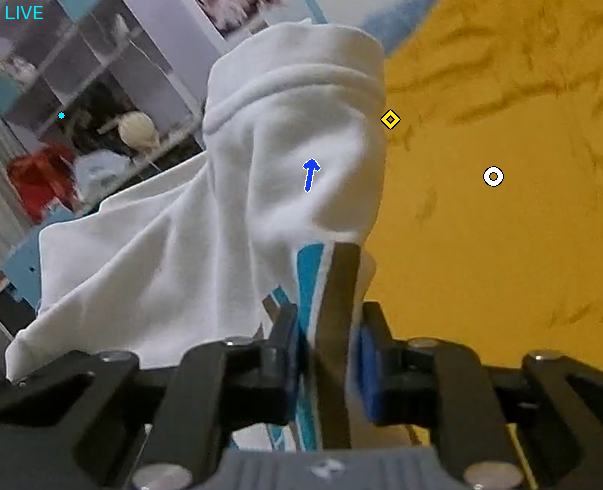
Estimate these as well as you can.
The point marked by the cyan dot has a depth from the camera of 266 centimetres.
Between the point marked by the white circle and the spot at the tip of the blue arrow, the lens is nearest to the spot at the tip of the blue arrow.
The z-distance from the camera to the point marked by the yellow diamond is 119 centimetres.
